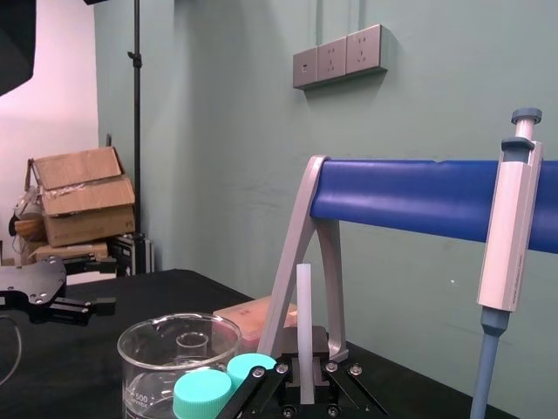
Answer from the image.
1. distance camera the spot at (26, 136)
It's about 81.9 inches away.
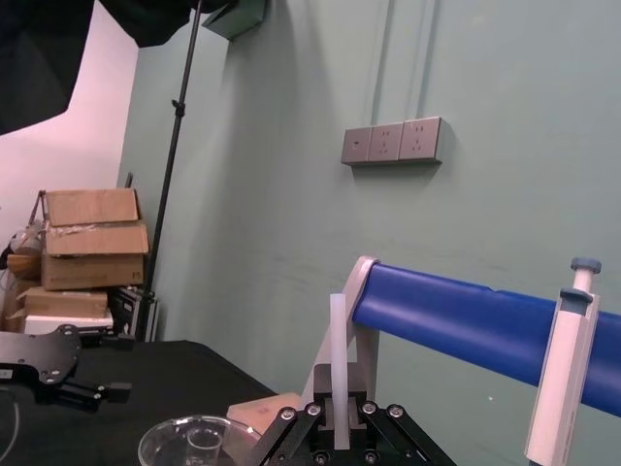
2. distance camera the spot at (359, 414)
It's about 5.7 inches away.
